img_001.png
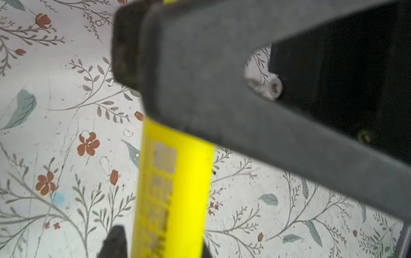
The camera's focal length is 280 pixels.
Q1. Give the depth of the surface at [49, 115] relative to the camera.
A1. 18.1 centimeters

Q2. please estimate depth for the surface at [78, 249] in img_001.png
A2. 18.2 centimeters

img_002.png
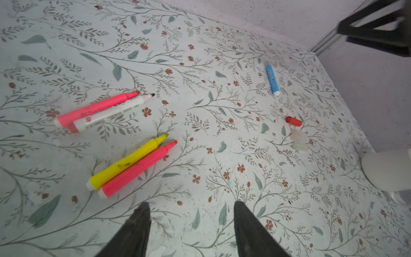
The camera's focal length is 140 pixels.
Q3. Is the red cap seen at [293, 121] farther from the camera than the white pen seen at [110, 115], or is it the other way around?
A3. the red cap

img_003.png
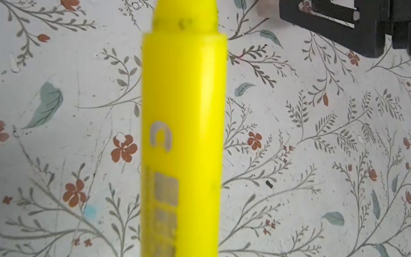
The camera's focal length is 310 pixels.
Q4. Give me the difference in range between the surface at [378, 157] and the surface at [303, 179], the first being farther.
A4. 6.5 centimeters

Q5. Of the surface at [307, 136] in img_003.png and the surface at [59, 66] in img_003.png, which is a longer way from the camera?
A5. the surface at [307, 136] in img_003.png

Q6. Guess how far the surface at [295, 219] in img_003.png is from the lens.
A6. 24.9 centimeters

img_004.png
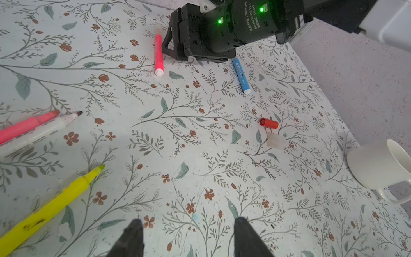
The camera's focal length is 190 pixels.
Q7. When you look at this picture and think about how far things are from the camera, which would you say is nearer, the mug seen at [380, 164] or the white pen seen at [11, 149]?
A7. the white pen

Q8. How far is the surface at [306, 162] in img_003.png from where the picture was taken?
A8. 27.0 centimeters

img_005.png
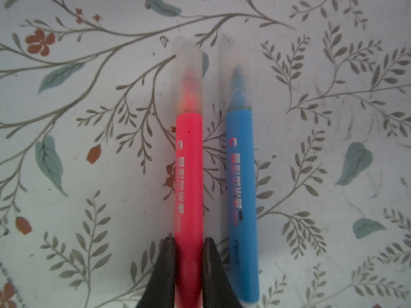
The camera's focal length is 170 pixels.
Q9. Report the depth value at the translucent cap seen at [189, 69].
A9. 10.3 centimeters

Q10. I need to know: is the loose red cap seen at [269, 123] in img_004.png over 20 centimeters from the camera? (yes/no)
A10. yes

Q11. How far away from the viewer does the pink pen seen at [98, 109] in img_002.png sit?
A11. 21.6 centimeters

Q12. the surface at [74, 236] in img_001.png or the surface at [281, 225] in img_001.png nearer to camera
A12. the surface at [74, 236] in img_001.png

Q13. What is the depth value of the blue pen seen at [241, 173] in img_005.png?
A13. 9.5 centimeters

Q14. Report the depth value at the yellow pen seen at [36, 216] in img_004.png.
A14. 16.9 centimeters

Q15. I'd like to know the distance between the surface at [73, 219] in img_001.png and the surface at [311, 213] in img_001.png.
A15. 25.3 centimeters

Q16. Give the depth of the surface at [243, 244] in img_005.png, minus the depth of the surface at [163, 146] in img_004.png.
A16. -18.8 centimeters

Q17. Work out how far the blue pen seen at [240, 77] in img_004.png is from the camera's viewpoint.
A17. 45.2 centimeters

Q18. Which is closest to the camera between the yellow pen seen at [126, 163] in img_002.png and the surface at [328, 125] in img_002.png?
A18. the yellow pen seen at [126, 163] in img_002.png

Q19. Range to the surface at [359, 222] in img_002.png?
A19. 31.9 centimeters

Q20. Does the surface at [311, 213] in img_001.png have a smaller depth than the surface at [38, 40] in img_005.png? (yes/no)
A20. no

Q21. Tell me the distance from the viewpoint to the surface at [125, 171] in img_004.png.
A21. 23.9 centimeters

